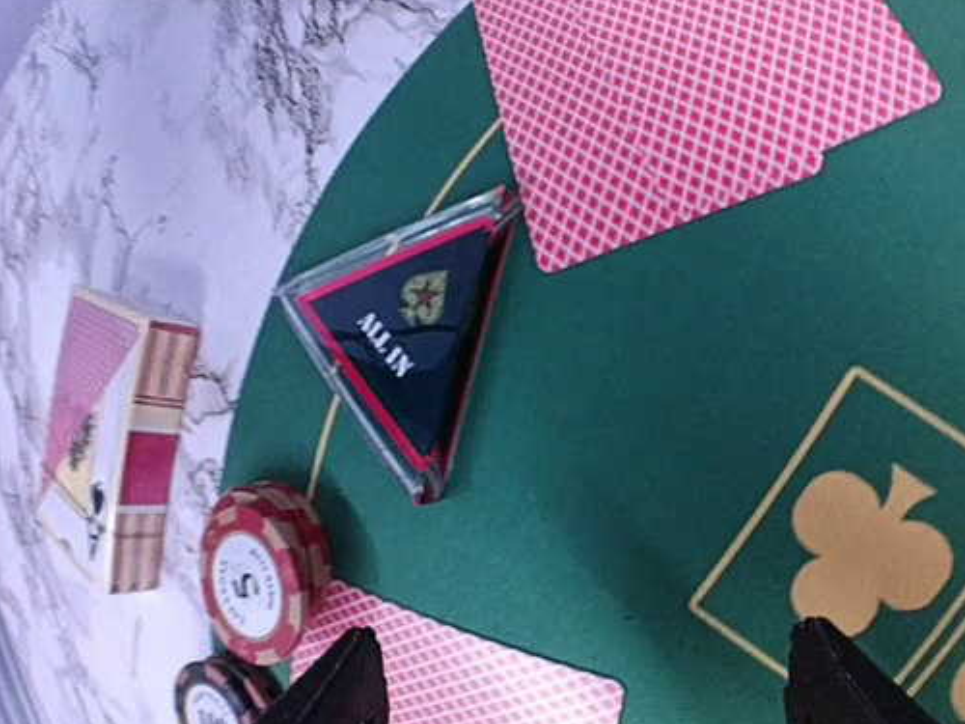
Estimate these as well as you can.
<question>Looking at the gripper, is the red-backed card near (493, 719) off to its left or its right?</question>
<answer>Left.</answer>
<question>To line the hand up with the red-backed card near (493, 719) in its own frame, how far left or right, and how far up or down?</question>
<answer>0.021 m left and 0.047 m down.</answer>
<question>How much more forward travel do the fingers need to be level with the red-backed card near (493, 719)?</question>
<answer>0.017 m.</answer>
